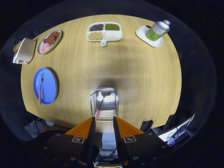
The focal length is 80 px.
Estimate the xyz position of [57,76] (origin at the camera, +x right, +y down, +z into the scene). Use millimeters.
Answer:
(-246, -43, 286)

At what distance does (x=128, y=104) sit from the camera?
0.292 m

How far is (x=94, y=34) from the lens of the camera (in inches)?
10.31

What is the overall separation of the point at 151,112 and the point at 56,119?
1.663ft

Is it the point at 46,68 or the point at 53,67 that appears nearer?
the point at 46,68

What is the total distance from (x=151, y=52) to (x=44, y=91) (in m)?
0.564

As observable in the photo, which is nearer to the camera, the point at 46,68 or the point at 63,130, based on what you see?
the point at 46,68

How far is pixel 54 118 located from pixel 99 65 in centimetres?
41.8

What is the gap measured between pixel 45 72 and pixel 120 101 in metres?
0.397

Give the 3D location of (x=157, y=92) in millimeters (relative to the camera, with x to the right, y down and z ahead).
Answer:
(199, 40, 288)

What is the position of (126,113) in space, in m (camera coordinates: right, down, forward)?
(0.064, 0.139, 0.295)

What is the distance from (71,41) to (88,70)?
20.4cm

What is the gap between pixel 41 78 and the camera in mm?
276

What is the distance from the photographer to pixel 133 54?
27.8cm

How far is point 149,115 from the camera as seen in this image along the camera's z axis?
0.296m

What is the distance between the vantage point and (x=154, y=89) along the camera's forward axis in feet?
0.941

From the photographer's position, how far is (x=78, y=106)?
0.295m

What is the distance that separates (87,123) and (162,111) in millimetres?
360

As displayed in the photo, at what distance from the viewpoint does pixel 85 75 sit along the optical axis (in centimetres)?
28.5

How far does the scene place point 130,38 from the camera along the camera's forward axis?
0.272 metres
